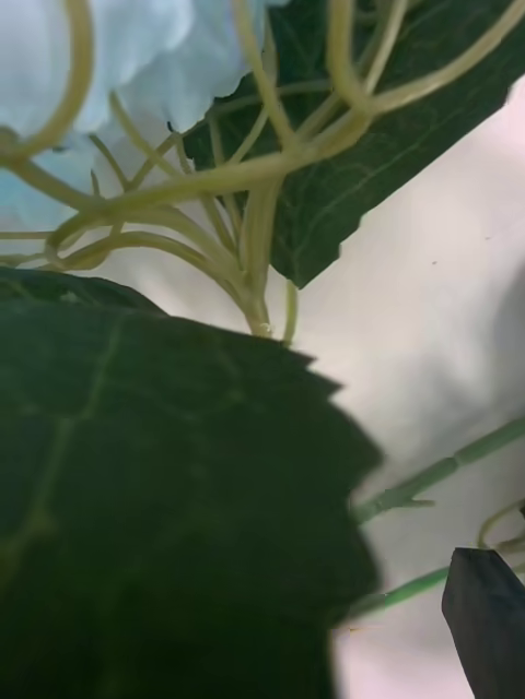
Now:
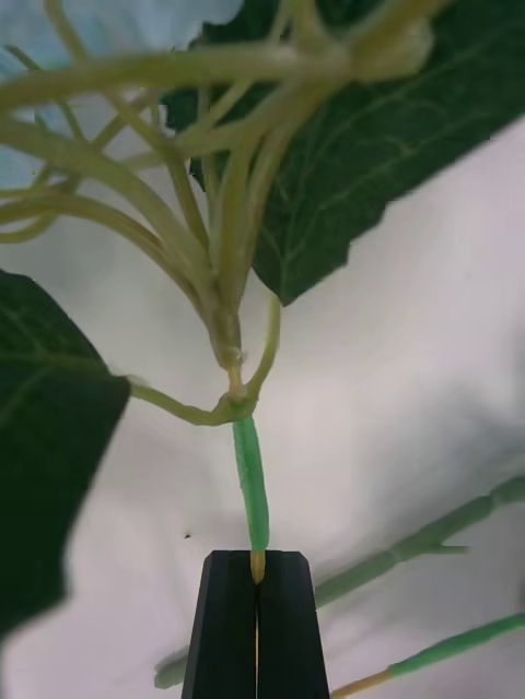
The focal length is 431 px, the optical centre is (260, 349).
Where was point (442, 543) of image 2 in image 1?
[413, 498]
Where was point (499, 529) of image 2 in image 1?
[461, 486]
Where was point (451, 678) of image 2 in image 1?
[419, 616]
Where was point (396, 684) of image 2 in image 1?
[372, 620]
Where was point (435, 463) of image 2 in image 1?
[408, 428]
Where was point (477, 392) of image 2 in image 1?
[443, 368]
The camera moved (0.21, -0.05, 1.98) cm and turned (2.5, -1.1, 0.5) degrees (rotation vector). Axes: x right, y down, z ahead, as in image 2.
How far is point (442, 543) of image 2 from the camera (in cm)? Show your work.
Match in image 1: (413, 498)
Lens distortion: small
With the camera's turn undone = (413, 498) rotated by (-2.5, 1.1, -0.5) degrees = (426, 519)
Disparity in y = 519 - 543 = -24 px
Pixels from centre = 519 - 349 = 170 px
Depth = (focal length * move down - pixels from centre * move ahead) / disparity = (431 * (-0.05) - 170 * 1.98) / (-24) = (-21.55 - 336.6) / (-24) = -358.15 / (-24) = 14.9 cm
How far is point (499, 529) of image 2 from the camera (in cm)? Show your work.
Match in image 1: (461, 486)
Lens distortion: small
With the camera's turn undone = (461, 486) rotated by (-2.5, 1.1, -0.5) degrees = (476, 507)
Disparity in x = 476 - 499 = -23 px
Pixels from centre = 476 - 260 = 216 px
Depth = (focal length * move right - pixels from centre * move ahead) / disparity = (431 * 0.21 - 216 * 1.98) / (-23) = (90.51 - 427.68) / (-23) = -337.17 / (-23) = 14.7 cm
